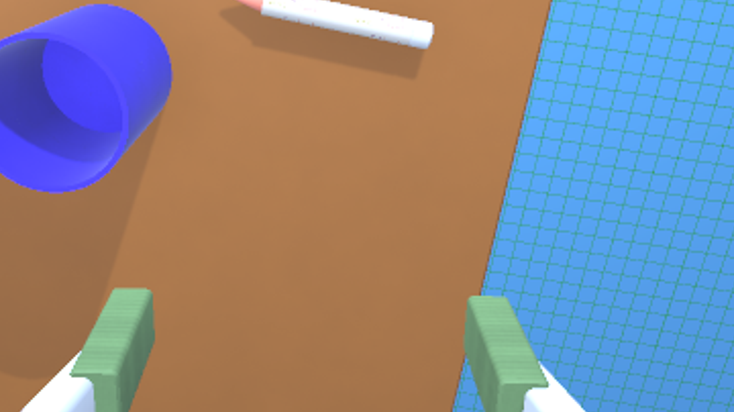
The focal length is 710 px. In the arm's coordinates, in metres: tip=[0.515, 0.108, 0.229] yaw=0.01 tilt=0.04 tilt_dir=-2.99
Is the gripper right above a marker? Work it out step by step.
Marker: pixel (337, 17)
Where the gripper would land: (331, 40)
Offset right in the image ≈ 0.003 m
Offset up in the image ≈ 0.016 m
Image right, in the arm's axes = (cos(yaw), sin(yaw)) = (cos(0.01), sin(0.01)) = (1.000, 0.010)
Image up, in the arm's axes = (-sin(yaw), cos(yaw)) = (-0.010, 1.000)
Move = offset right × image right + offset up × image up = 0.003 × (1.000, 0.010) + 0.016 × (-0.010, 1.000) = (0.003, 0.016) m
Goal = tip + move = (0.515, 0.108) + (0.003, 0.016) = (0.518, 0.124) m
Length of the move = √(0.003² + 0.016²) = 0.016 m
Lined up (within 0.02 m)? 0.016 < 0.02, so yes
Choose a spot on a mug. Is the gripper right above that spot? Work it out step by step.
Mug: pixel (66, 96)
Where the gripper would land: (331, 40)
Offset right in the image ≈ -0.162 m
Offset up in the image ≈ -0.037 m
Image right, in the arm's axes = (cos(yaw), sin(yaw)) = (cos(0.01), sin(0.01)) = (1.000, 0.010)
Image up, in the arm's axes = (-sin(yaw), cos(yaw)) = (-0.010, 1.000)
Move = offset right × image right + offset up × image up = -0.162 × (1.000, 0.010) + (-0.037) × (-0.010, 1.000) = (-0.162, -0.039) m
Goal = tip + move = (0.515, 0.108) + (-0.162, -0.039) = (0.353, 0.069) m
Length of the move = √((-0.162)² + (-0.039)²) = 0.167 m
Lined up (within 0.02 m)? 0.167 ≥ 0.02, so no
